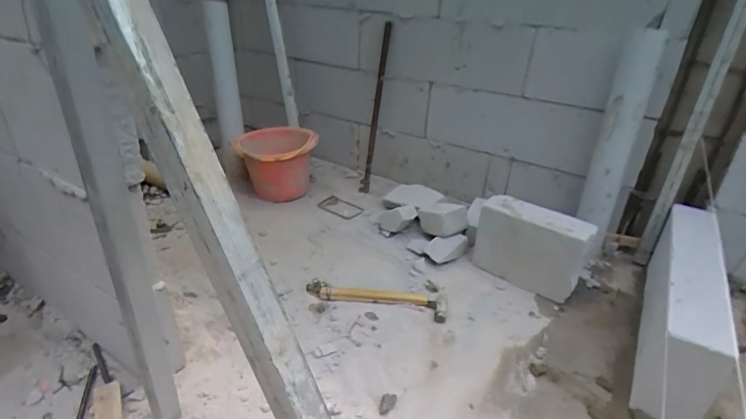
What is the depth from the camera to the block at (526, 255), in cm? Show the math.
Edge pixels: (477, 224), (586, 263)
Physical size across the view ~ 30.7 cm
Size in pixels = sqrt((586 - 477)**2 + (263 - 224)**2) = 116 px
Focal length ~ 430 px
Depth = focal length * physical size / size in pixels = 430 * 30.7 / 116 = 113.8 cm
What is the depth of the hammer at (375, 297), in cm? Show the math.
Edge pixels: (306, 284), (445, 311)
Physical size across the view ~ 35.9 cm
Size in pixels = sqrt((445 - 306)**2 + (311 - 284)**2) = 142 px
Depth = focal length * physical size / size in pixels = 430 * 35.9 / 142 = 108.7 cm
